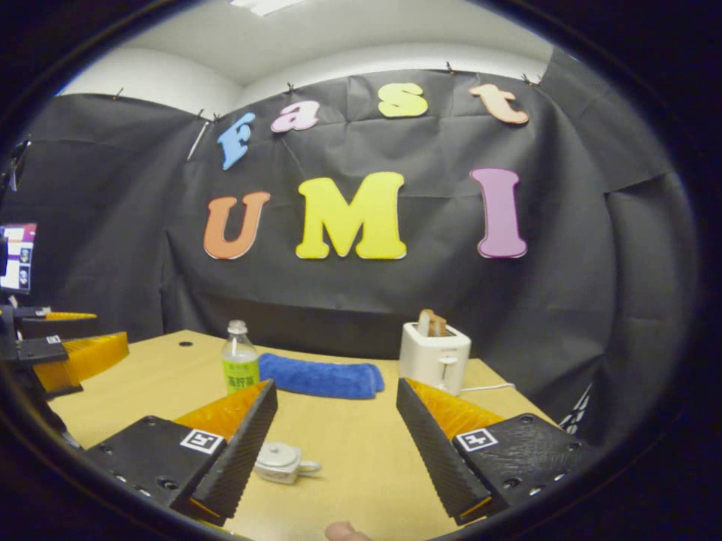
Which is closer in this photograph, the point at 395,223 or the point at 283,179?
the point at 395,223

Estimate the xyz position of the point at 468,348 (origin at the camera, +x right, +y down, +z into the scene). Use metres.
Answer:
(0.214, 0.170, 0.423)

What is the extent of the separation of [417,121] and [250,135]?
75.2 cm

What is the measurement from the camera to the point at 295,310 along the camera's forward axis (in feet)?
2.364

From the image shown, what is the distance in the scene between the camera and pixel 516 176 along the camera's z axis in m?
0.570

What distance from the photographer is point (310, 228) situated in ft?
2.456

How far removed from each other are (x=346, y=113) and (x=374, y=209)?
1.782 ft

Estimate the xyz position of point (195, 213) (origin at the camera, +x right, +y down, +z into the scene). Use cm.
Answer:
(-72.5, -29.9, 86.9)

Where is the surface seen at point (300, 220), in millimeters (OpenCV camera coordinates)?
(-196, -187, 762)

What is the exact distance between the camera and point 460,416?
87 mm

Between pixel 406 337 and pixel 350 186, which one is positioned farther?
pixel 350 186

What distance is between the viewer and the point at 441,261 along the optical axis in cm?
63.8

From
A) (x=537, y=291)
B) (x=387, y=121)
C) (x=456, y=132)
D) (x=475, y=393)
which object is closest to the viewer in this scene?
(x=475, y=393)

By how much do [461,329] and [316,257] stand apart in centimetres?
49.7

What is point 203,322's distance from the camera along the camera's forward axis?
31.88 inches

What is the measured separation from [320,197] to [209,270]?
1.719 ft

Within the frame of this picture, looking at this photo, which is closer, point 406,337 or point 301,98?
point 406,337

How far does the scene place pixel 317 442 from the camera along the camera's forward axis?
0.289m

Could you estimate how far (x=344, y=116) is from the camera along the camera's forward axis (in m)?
0.800

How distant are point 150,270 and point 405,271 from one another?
1.058 meters

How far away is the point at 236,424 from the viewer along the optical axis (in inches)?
2.99

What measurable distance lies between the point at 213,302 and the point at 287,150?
2.410 feet

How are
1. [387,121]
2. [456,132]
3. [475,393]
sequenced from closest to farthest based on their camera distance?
[475,393] → [456,132] → [387,121]
